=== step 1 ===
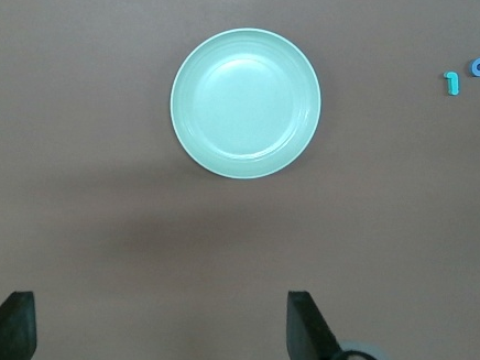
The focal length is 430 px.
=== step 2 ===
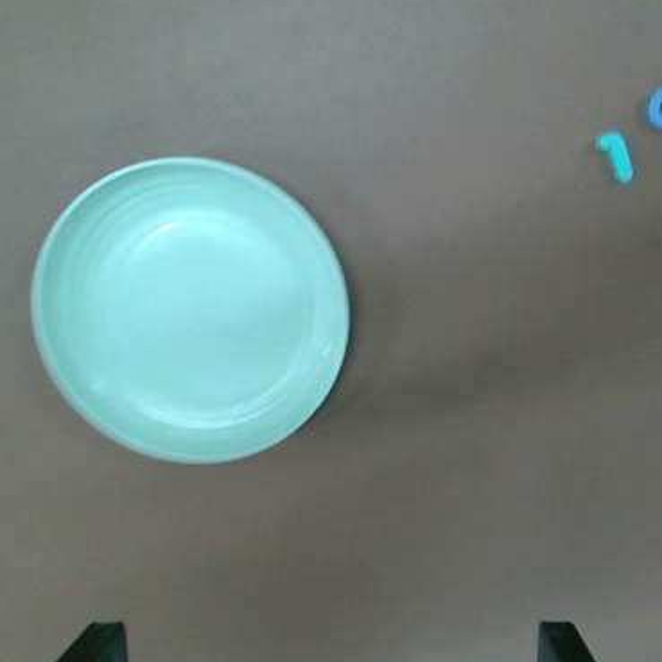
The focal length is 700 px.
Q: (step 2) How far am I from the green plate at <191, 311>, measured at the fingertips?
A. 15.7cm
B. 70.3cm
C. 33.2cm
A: C
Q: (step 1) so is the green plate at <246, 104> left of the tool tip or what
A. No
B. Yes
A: A
